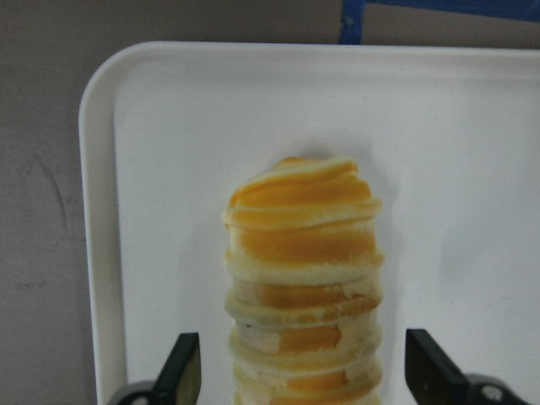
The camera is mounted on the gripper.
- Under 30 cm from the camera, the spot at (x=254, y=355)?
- Yes.
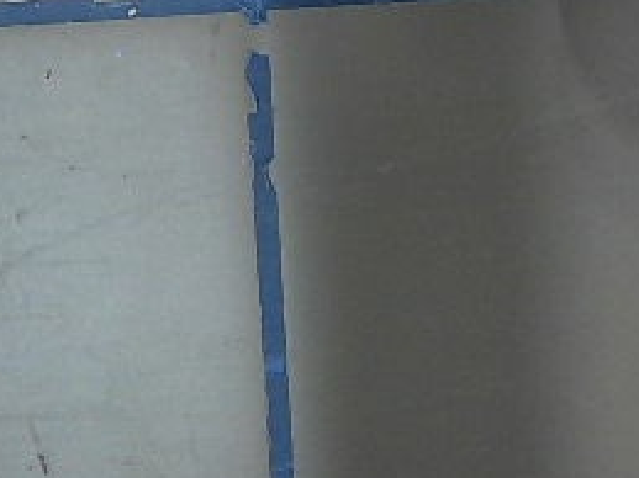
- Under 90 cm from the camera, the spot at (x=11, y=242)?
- Yes.
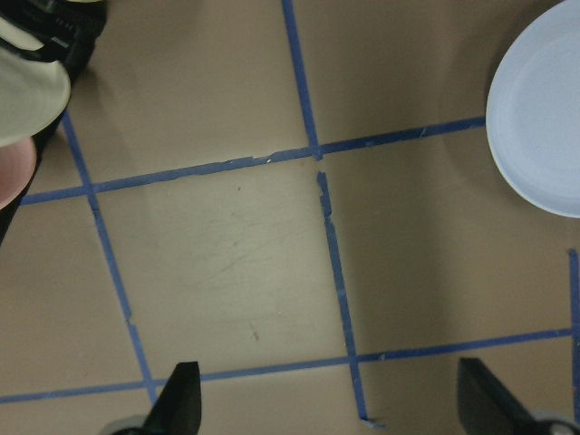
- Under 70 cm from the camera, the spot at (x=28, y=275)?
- Yes.
